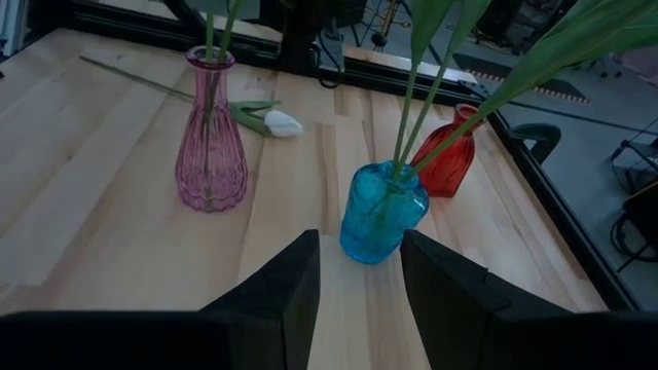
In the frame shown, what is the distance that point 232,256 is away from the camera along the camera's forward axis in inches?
11.51

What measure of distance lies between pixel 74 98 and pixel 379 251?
0.40 meters

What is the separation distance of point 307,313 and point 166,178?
12.08 inches

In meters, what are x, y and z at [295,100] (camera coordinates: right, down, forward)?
(-0.056, -0.130, 0.501)

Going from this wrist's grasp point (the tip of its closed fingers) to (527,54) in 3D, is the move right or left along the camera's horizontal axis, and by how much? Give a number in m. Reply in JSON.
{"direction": "right", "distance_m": 0.089}

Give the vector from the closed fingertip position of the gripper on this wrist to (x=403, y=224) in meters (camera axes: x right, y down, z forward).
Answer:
(0.048, 0.013, 0.167)

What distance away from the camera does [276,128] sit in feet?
1.38

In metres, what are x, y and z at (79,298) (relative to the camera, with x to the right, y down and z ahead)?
(-0.184, 0.081, 0.239)

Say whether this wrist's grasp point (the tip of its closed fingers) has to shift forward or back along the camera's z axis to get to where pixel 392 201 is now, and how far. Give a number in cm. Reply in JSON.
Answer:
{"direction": "forward", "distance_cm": 16.2}

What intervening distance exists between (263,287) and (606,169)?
304.7 centimetres

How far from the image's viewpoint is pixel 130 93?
0.42m

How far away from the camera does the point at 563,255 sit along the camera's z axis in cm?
39.2

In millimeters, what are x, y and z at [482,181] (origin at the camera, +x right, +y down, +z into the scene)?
(208, -8, 462)

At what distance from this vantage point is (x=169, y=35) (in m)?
0.52

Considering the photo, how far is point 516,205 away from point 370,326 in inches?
11.23

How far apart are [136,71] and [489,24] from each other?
454.2cm

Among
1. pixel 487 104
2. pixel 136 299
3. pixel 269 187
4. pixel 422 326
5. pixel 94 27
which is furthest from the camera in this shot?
pixel 94 27

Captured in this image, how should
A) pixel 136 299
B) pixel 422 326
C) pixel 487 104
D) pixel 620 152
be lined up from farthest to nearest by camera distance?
pixel 620 152 → pixel 136 299 → pixel 487 104 → pixel 422 326

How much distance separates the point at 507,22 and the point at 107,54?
14.871 feet

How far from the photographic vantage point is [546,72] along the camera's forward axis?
16.2cm

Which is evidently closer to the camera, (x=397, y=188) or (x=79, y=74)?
(x=397, y=188)

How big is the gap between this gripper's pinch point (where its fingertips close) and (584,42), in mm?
133

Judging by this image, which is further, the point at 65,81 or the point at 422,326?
the point at 65,81

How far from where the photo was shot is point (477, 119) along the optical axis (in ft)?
0.69

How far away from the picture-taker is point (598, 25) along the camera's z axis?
0.456 ft

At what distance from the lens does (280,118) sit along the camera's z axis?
1.396 feet

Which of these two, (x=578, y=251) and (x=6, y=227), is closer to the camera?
(x=6, y=227)
